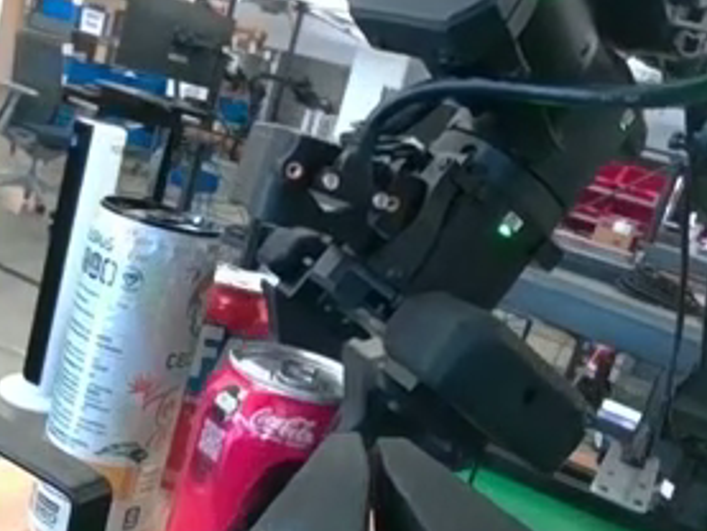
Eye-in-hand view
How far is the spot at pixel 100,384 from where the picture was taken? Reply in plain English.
In camera coordinates, the spot at pixel 100,384 has a depth of 34.7 cm.
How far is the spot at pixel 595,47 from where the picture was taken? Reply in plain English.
In camera coordinates, the spot at pixel 595,47 has a depth of 28.9 cm.
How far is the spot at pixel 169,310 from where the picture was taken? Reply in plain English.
In camera coordinates, the spot at pixel 169,310 has a depth of 35.0 cm.
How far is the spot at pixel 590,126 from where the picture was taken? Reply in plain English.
In camera coordinates, the spot at pixel 590,126 has a depth of 30.7 cm.
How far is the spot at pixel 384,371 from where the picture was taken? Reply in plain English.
In camera coordinates, the spot at pixel 384,371 has a depth of 26.0 cm.
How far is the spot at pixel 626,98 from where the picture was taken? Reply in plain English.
In camera coordinates, the spot at pixel 626,98 has a depth of 28.3 cm.
